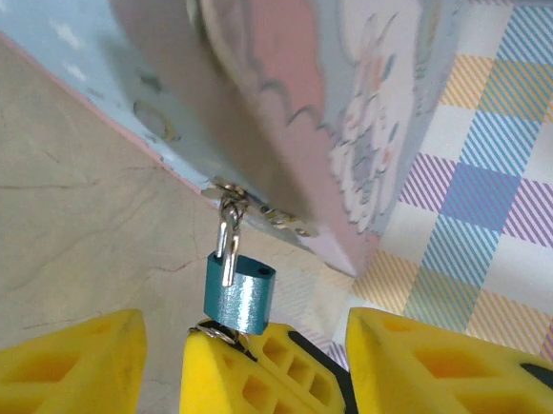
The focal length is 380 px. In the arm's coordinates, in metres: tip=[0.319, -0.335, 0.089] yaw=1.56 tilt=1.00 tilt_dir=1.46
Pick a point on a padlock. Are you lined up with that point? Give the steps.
Padlock: pixel (240, 292)
Spot straight below the gripper: (74, 238)
Error right in the picture ≈ 0.026 m
Error up in the picture ≈ -0.020 m
Picture right, in the arm's axes = (cos(yaw), sin(yaw)) = (cos(1.56), sin(1.56)) = (0.011, 1.000)
Picture up, in the arm's axes = (-sin(yaw), cos(yaw)) = (-1.000, 0.011)
Move = error right × picture right + error up × picture up = 0.026 × (0.011, 1.000) + (-0.020) × (-1.000, 0.011) = (0.020, 0.026) m
New position = tip + move = (0.319, -0.335) + (0.020, 0.026) = (0.339, -0.309) m
Distance to move = √(0.020² + 0.026²) = 0.033 m
Lined up (within 0.02 m)? 0.033 ≥ 0.02, so no
